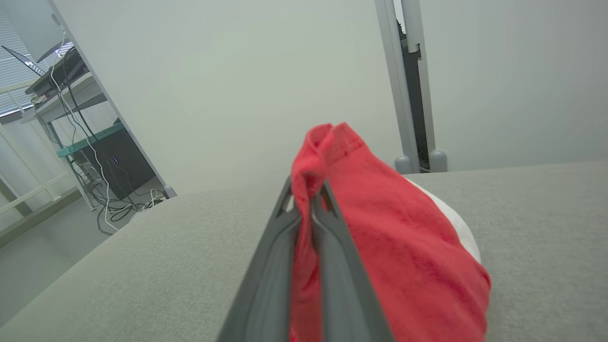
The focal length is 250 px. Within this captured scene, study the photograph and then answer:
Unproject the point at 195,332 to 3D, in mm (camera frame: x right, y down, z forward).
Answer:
(-102, 152, 233)

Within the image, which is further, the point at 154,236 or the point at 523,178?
the point at 154,236

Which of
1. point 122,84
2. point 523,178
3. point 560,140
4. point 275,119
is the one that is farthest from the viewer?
point 122,84

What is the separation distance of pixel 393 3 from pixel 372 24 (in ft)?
0.18

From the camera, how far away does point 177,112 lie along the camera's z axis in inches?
34.71

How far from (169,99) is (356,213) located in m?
0.94

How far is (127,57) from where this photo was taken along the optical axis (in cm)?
83.6

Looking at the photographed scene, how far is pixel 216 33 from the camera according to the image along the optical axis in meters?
0.67

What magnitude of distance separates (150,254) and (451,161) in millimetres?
674

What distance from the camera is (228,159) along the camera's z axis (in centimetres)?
91.1

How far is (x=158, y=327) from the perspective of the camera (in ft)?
0.83

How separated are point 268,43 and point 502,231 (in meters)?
0.63

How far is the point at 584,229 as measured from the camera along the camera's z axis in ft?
0.64

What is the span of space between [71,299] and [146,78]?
2.451 feet

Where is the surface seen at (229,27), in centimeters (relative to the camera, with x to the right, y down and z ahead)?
(-19.7, -38.1, 64.6)

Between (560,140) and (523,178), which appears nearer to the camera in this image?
(523,178)

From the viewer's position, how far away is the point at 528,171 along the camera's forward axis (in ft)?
0.96

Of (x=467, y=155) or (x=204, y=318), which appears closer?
(x=204, y=318)

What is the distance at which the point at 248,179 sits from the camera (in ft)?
3.02

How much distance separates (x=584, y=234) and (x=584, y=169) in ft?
0.41

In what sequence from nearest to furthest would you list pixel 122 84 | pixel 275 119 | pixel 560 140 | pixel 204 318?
pixel 204 318 < pixel 560 140 < pixel 275 119 < pixel 122 84

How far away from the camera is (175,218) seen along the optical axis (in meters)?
0.49

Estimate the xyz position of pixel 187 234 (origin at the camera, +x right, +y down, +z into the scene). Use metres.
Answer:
(-0.187, 0.103, 0.402)
